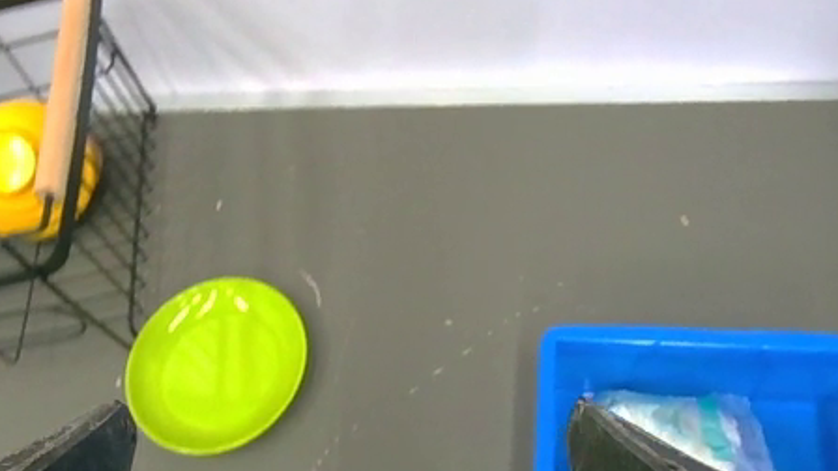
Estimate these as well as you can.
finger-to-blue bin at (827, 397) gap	44.4 cm
